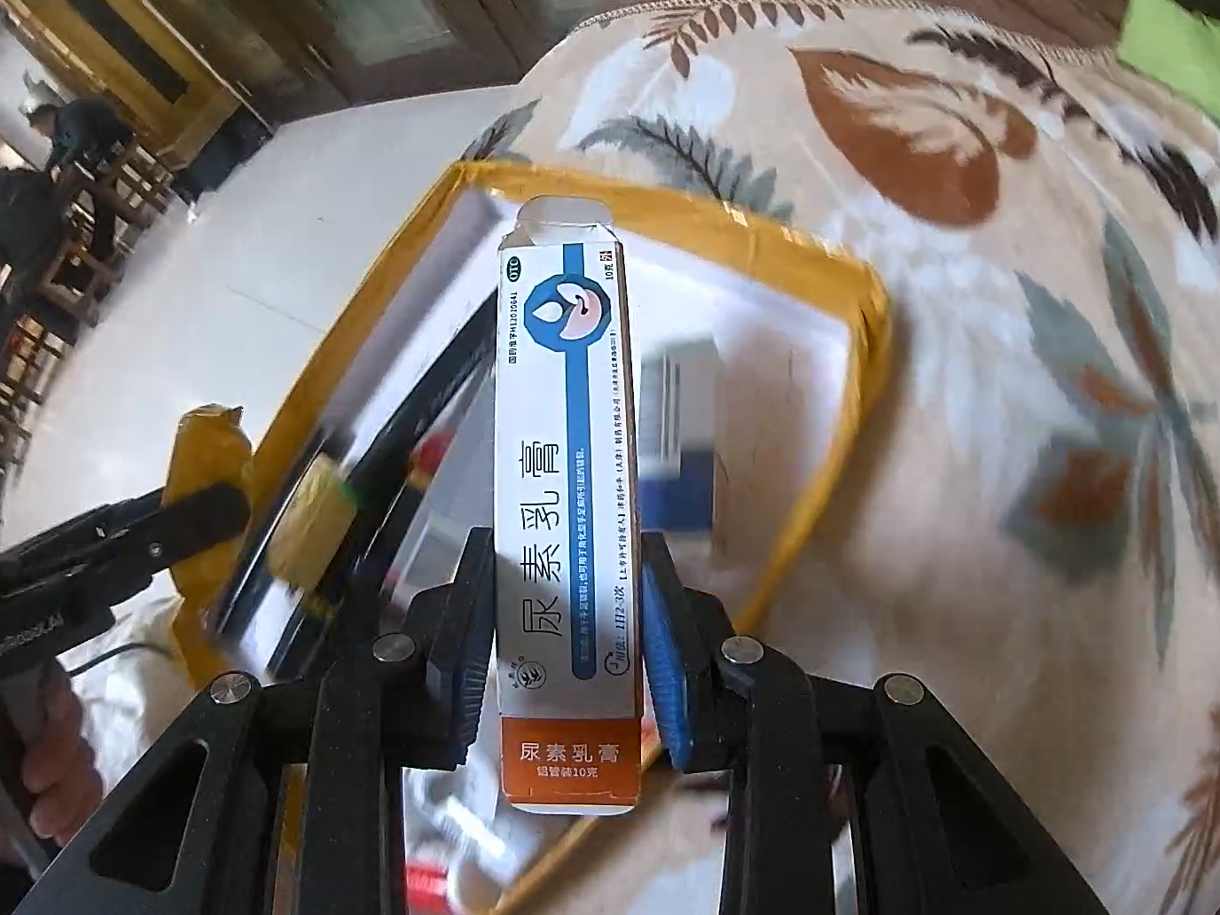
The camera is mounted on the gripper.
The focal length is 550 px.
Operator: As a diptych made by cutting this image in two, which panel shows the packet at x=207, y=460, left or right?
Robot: Left.
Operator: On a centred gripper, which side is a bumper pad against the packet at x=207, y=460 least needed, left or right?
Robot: Right.
